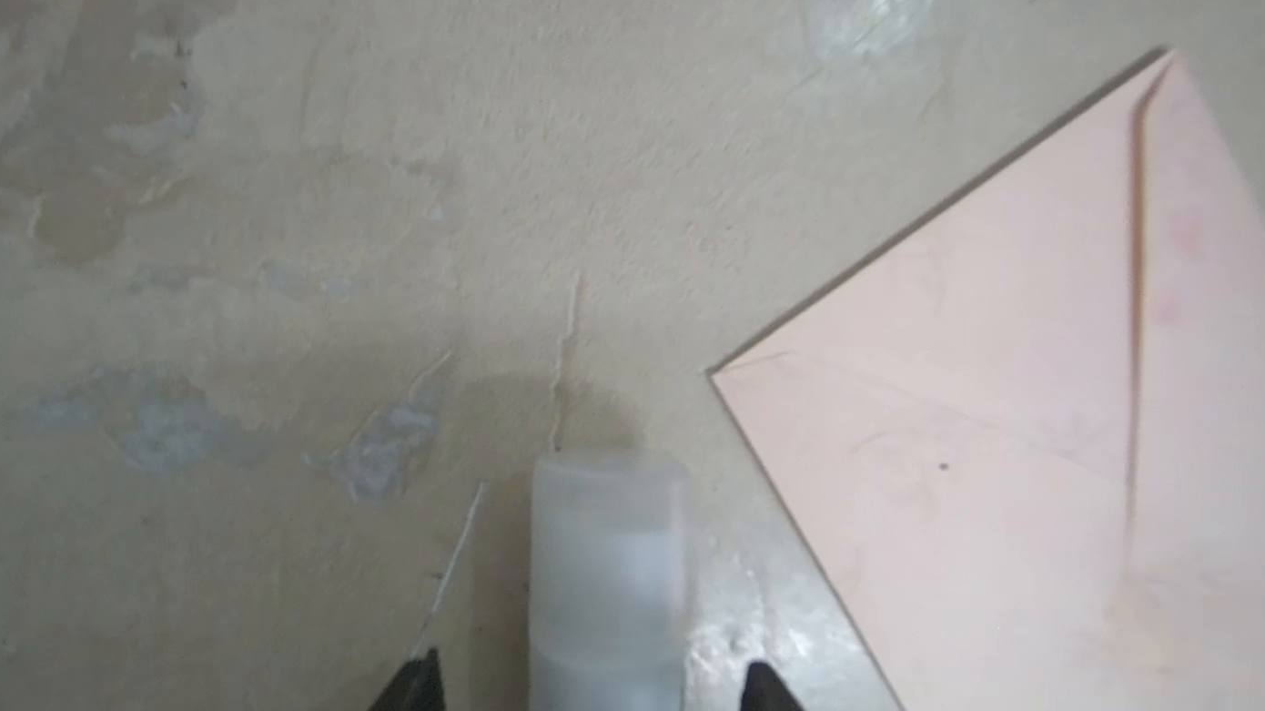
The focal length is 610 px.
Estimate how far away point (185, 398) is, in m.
0.105
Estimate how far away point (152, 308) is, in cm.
10.5
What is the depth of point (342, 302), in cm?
10.8
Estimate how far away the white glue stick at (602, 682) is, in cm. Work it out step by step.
True span ≈ 2.3 cm
Edges: (529, 681), (682, 685)
Span in pixels = sqrt((682 - 529)^2 + (685 - 681)^2) = 153 px
Distance from the camera = focal length * true span / span in pixels = 610 * 2.3 / 153 = 9.2 cm
